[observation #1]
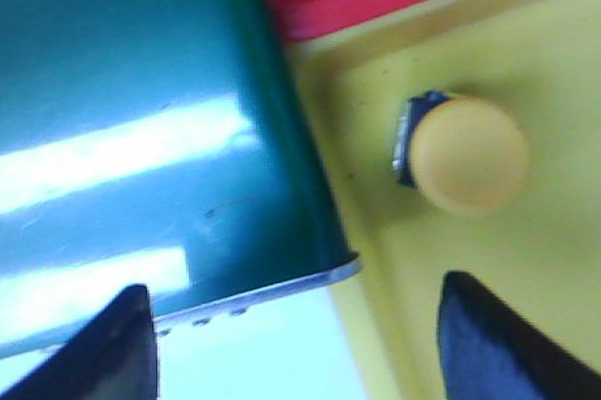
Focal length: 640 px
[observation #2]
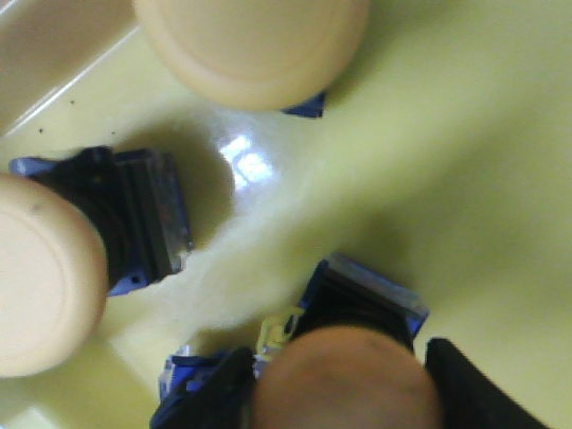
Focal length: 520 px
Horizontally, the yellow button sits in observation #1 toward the right.
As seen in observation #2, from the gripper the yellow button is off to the left.
